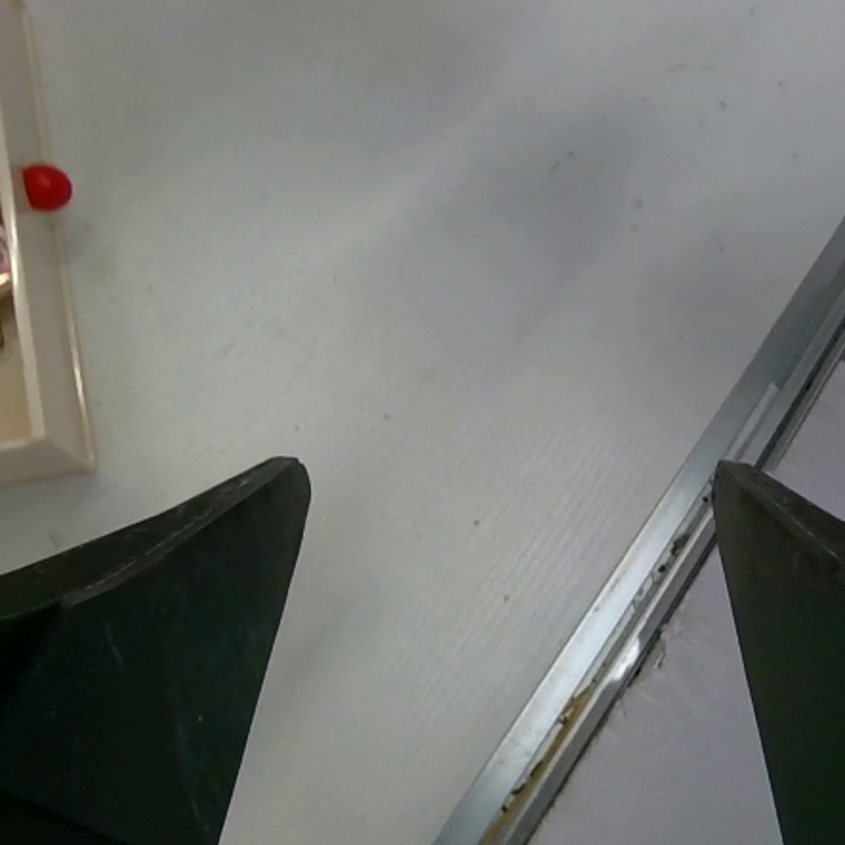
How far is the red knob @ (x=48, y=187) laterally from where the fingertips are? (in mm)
left by 187
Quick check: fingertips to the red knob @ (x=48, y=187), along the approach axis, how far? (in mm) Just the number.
165
